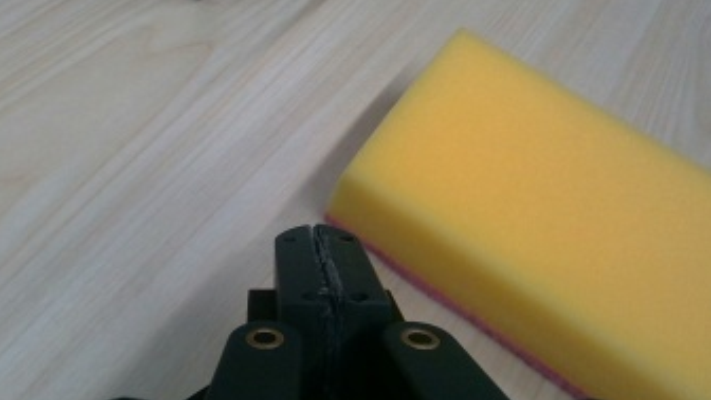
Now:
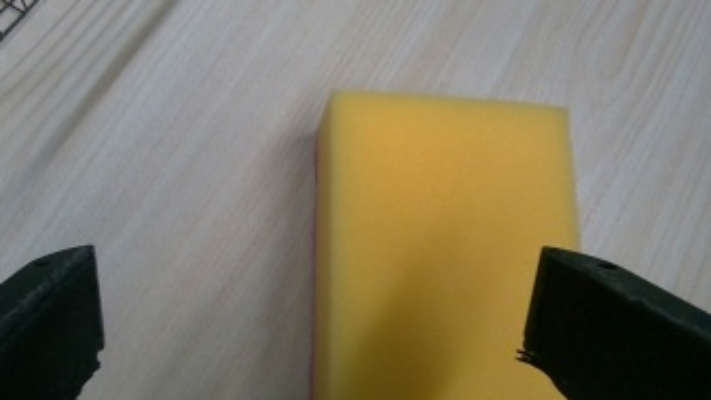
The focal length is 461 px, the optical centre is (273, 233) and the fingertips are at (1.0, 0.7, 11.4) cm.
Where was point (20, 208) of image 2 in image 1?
[244, 73]
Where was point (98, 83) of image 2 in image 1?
[309, 3]
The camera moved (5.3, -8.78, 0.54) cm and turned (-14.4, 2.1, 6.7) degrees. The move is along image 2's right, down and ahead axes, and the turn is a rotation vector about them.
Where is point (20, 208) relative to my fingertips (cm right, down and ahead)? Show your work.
Match in image 1: (244, 73)
Lens distortion: small
With the camera's turn undone = (244, 73) rotated by (14.4, -2.1, -6.7) degrees = (194, -67)
Disparity in y = -67 - 208 = -275 px
Pixels from centre = -67 - 233 = -300 px
Depth = (focal length * move down - pixels from centre * move ahead) / disparity = (461 * (-8.78) - (-300) * 0.54) / (-275) = (-4047.58 - (-162)) / (-275) = -3885.58 / (-275) = 14.1 cm
Right of the camera = (x - centre x) * depth / focal length = (20 - 273) * 14.1 / 461 = -7.7 cm
Down from the camera = (y - centre y) * depth / focal length = (208 - 233) * 14.1 / 461 = -0.8 cm
Offset = (right, down, depth) - fingertips = (-7.7, -0.8, 14.1) - (1.0, 0.7, 11.4) = (-8.7, -1.5, 2.7) cm
If I closed now, would that point be between the fingertips? no
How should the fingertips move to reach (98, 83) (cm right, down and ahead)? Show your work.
Match in image 1: (309, 3)
Lens distortion: small
With the camera's turn undone = (309, 3) rotated by (14.4, -2.1, -6.7) degrees = (257, -168)
Disparity in y = -168 - 83 = -251 px
Pixels from centre = -168 - 233 = -401 px
Depth = (focal length * move down - pixels from centre * move ahead) / disparity = (461 * (-8.78) - (-401) * 0.54) / (-251) = (-4047.58 - (-216.54)) / (-251) = -3831.04 / (-251) = 15.3 cm
Right of the camera = (x - centre x) * depth / focal length = (98 - 273) * 15.3 / 461 = -5.8 cm
Down from the camera = (y - centre y) * depth / focal length = (83 - 233) * 15.3 / 461 = -5.0 cm
Offset = (right, down, depth) - fingertips = (-5.8, -5.0, 15.3) - (1.0, 0.7, 11.4) = (-6.8, -5.7, 3.9) cm
If I closed now, would that point be between the fingertips? no
